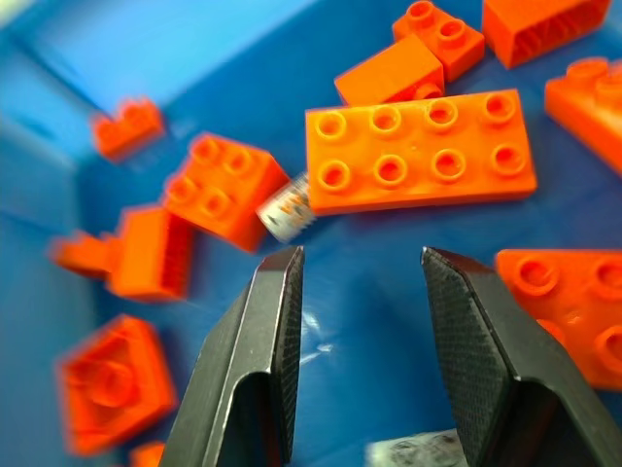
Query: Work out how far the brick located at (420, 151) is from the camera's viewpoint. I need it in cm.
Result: approximately 11.3 centimetres
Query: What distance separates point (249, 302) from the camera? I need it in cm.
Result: approximately 7.1 centimetres
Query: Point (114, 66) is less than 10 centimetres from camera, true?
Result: no
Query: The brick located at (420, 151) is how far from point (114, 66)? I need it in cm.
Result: approximately 14.1 centimetres
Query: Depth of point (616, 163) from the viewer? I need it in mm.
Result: approximately 108 millimetres
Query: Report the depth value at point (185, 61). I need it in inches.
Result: approximately 7.1 inches
